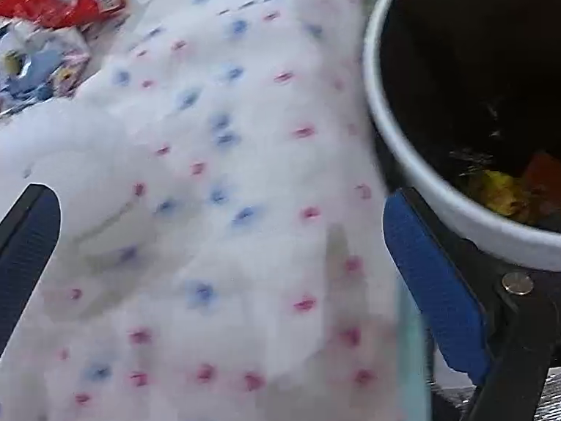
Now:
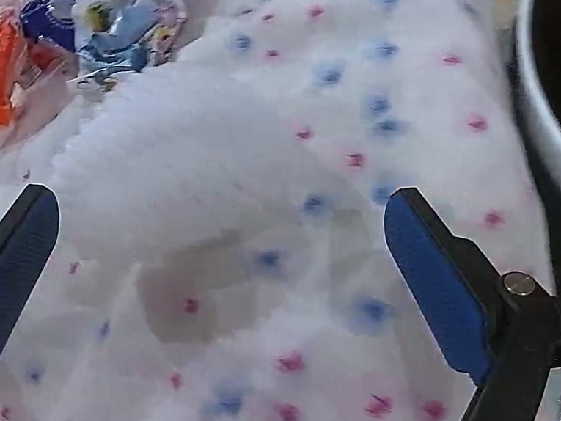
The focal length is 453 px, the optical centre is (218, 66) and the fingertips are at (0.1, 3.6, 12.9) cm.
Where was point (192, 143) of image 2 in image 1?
[61, 167]
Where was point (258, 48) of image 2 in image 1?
[136, 80]
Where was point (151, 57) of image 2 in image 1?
[55, 94]
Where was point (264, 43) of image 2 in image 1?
[140, 76]
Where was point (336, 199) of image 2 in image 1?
[182, 202]
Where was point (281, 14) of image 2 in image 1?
[152, 49]
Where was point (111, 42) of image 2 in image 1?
[23, 83]
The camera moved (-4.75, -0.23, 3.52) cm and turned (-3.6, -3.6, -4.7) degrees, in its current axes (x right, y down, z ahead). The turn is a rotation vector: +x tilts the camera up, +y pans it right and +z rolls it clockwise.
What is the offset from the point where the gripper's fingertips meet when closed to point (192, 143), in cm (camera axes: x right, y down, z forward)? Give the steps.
Same point in image 1: (61, 167)
Lens distortion: too large to triangulate
Depth ≈ 13.9 cm
Right of the camera = (x - centre x) * depth / focal length = (192 - 218) * 13.9 / 453 = -0.8 cm
Down from the camera = (y - centre y) * depth / focal length = (143 - 66) * 13.9 / 453 = 2.4 cm
From the fingertips = (right, down, depth) - fingertips = (-0.8, 2.4, 13.9) - (0.1, 3.6, 12.9) = (-0.9, -1.2, 1.0) cm
Between the fingers? maybe
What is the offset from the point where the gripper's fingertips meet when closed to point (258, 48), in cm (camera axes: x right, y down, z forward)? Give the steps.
Same point in image 1: (136, 80)
Lens distortion: small
With the camera's turn undone = (136, 80) rotated by (3.6, 3.6, 4.7) degrees = (165, 46)
Shift in x = 165 - 258 = -93 px
Pixels from centre = 165 - 218 = -53 px
Depth = (focal length * move right - pixels from centre * move ahead) / shift = (453 * (-4.75) - (-53) * 3.52) / (-93) = (-2151.75 - (-186.56)) / (-93) = -1965.19 / (-93) = 21.1 cm
Right of the camera = (x - centre x) * depth / focal length = (258 - 218) * 21.1 / 453 = 1.9 cm
Down from the camera = (y - centre y) * depth / focal length = (48 - 66) * 21.1 / 453 = -0.8 cm
From the fingertips = (right, down, depth) - fingertips = (1.9, -0.8, 21.1) - (0.1, 3.6, 12.9) = (1.8, -4.4, 8.2) cm
Between the fingers? no
